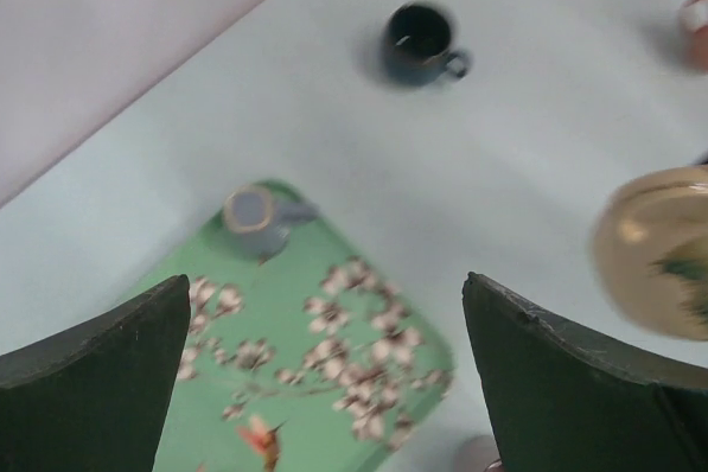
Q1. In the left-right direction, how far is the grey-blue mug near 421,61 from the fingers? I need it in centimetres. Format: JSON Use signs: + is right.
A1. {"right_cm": 10.0}

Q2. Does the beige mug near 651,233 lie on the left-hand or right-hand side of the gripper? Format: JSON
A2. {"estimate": "right"}

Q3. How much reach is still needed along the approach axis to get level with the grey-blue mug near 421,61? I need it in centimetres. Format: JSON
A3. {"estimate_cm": 37.9}

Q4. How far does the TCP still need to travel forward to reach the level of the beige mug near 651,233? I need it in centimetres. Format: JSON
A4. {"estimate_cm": 7.2}

